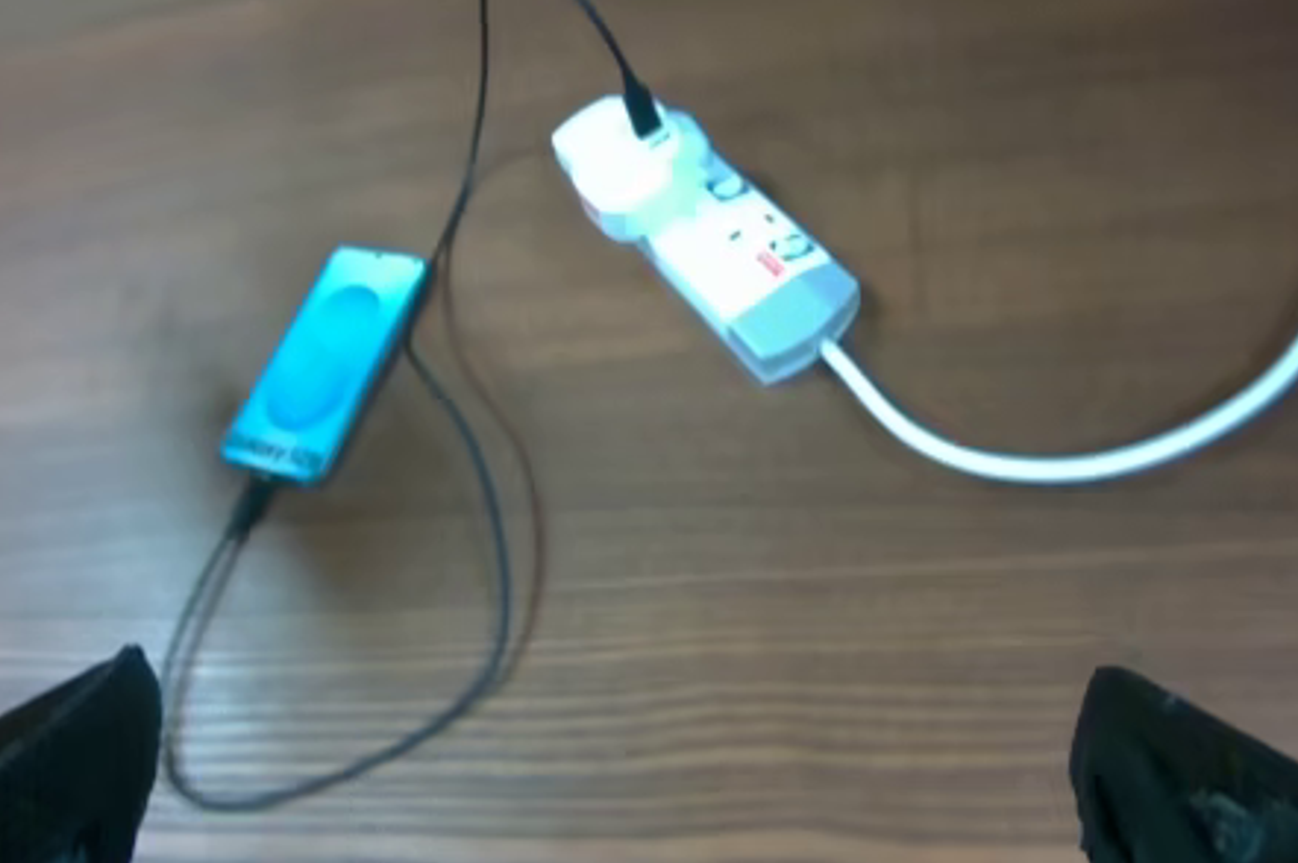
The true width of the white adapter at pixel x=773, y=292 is 0.068 metres.
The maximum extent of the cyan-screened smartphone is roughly 0.145 metres.
